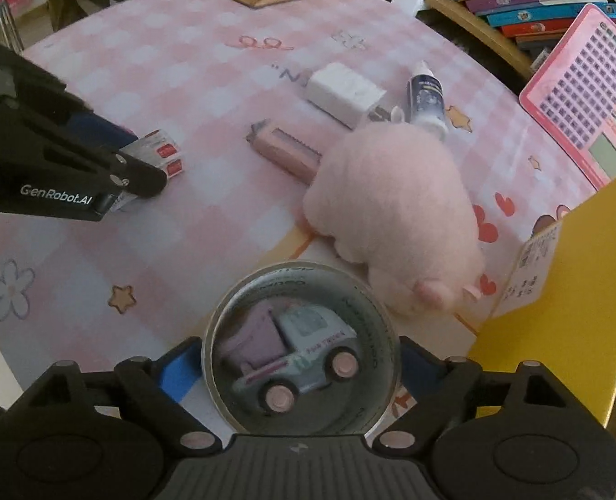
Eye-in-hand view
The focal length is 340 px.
Relative to the camera, is the surface at (196, 321) nearer than the surface at (83, 96)?
=> yes
Does the surface at (376, 337) appear closer to the camera than the surface at (439, 97) in this picture?
=> yes
How far away does the surface at (379, 154) sit from the point where this was shot in centimetres? Round it.
=> 15 cm.
